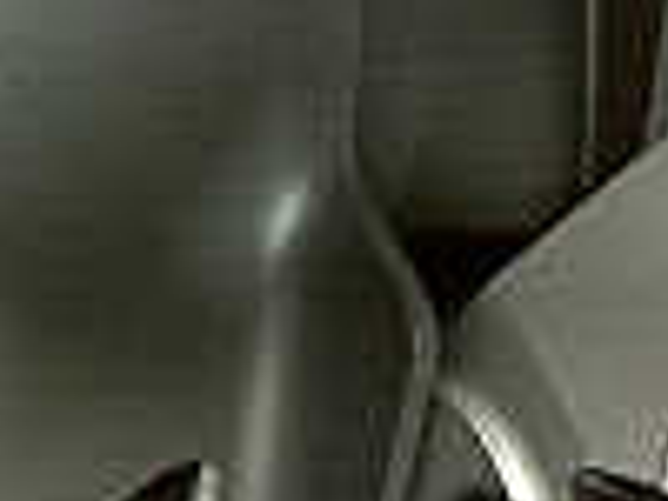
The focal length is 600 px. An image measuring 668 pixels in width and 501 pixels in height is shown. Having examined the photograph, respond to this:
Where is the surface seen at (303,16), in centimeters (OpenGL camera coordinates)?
(-1.0, 7.3, -18.7)

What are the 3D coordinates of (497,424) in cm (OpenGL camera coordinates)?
(4.9, -5.3, -18.6)

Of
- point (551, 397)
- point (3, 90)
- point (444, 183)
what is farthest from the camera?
point (444, 183)

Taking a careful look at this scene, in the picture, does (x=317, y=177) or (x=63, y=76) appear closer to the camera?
(x=63, y=76)

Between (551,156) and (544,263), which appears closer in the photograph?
(544,263)

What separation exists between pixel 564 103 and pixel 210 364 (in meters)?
0.238

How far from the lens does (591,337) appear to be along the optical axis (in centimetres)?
17.5

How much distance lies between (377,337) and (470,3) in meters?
0.171

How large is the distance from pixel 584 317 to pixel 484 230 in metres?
0.131

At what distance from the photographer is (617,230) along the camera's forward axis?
17.3 cm

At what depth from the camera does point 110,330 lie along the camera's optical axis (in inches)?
6.61

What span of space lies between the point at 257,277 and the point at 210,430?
53 mm

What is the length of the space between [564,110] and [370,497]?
0.744ft

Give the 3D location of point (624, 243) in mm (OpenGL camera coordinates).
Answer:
(78, 2, -171)

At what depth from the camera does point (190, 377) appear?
185mm

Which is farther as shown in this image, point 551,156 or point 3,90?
point 551,156

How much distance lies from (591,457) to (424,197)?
13.7 cm

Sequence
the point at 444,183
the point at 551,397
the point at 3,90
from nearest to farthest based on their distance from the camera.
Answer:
the point at 3,90 → the point at 551,397 → the point at 444,183

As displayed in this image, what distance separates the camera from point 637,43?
31.9 centimetres

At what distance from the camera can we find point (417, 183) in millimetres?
274

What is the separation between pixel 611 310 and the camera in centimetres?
17.2

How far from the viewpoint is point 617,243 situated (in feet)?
0.566

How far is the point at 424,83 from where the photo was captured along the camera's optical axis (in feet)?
0.874
